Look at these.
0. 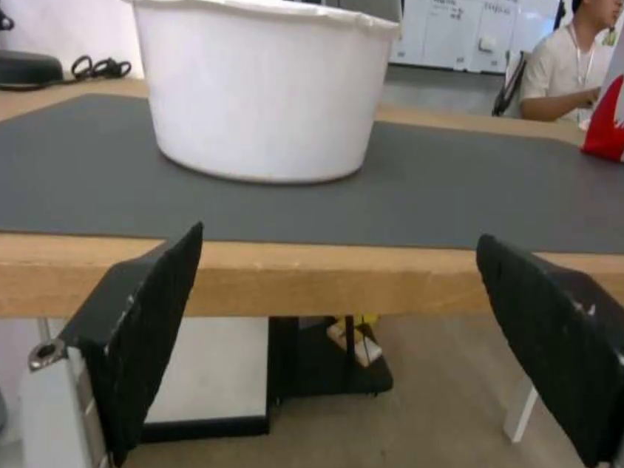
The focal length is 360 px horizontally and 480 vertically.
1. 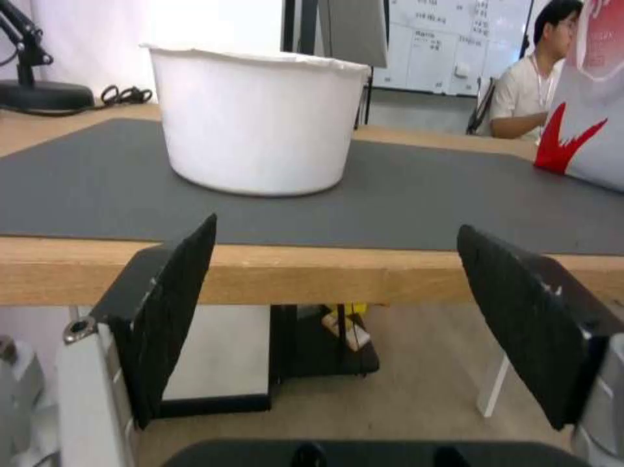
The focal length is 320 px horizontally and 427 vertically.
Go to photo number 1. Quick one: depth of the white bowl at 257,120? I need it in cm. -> Roughly 26.9 cm.
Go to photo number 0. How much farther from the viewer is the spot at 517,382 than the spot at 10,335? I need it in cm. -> Something like 52.0 cm.
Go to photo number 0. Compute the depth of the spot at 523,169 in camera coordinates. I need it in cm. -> 43.7 cm, roughly.
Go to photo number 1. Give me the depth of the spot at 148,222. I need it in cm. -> 24.5 cm.
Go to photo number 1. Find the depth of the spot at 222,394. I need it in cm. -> 108.2 cm.
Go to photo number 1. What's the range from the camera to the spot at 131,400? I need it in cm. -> The depth is 8.1 cm.
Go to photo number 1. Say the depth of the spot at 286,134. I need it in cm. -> The depth is 28.1 cm.
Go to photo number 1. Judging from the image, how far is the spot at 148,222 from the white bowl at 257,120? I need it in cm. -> Estimated: 10.7 cm.
